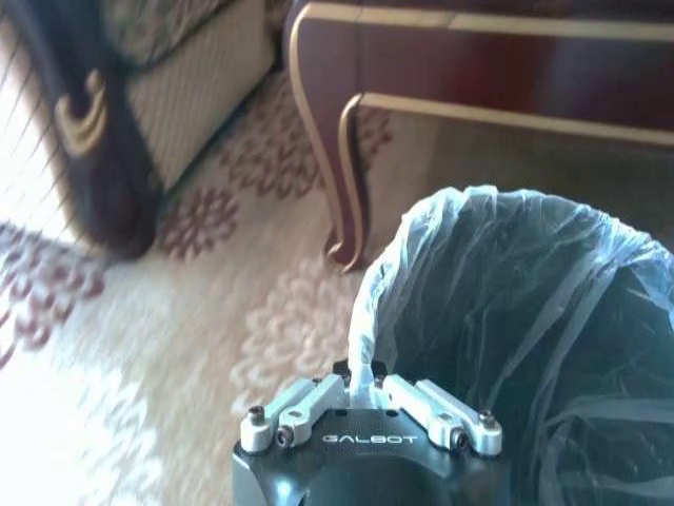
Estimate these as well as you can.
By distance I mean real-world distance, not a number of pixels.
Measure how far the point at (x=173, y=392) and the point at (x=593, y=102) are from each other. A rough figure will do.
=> ~74 cm
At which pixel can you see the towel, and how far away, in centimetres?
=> The camera can't see the towel from here.
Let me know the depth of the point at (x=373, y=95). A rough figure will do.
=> ~55 cm
